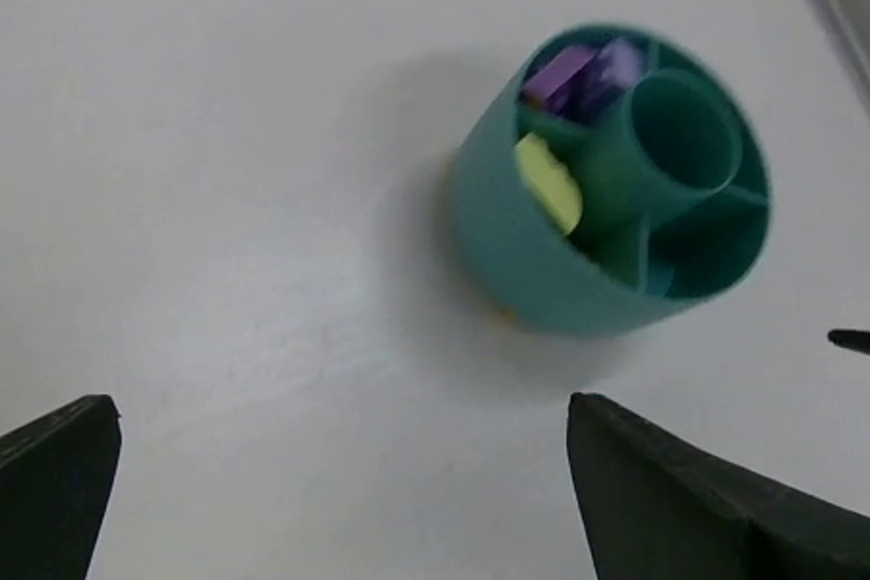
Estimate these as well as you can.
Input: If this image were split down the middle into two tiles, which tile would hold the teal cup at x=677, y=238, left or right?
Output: Right.
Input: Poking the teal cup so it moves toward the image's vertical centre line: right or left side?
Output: Right.
